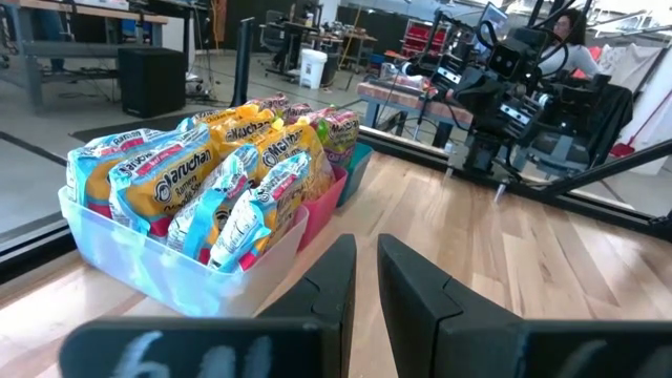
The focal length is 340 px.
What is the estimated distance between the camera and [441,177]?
2.276 ft

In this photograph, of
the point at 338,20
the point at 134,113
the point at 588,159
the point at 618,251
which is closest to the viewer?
the point at 618,251

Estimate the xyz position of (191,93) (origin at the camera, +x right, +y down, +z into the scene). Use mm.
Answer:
(-1655, -1107, 3821)

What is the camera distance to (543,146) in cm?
269.9

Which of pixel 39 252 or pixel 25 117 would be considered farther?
pixel 25 117

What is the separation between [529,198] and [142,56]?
314.5 centimetres

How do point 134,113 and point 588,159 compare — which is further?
point 134,113

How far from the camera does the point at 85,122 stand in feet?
8.823

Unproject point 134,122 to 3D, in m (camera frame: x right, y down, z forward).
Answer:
(-1.750, -0.601, 2.906)

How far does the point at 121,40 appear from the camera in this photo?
331.9 centimetres

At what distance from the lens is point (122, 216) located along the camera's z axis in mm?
245

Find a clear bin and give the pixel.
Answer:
[158,267]

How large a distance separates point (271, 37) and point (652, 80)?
5205 millimetres

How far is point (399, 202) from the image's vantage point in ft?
1.803

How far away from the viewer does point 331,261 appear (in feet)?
0.270

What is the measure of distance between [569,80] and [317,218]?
1.731 metres

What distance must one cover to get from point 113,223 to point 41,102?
3.482m

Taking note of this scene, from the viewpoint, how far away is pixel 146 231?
0.250m
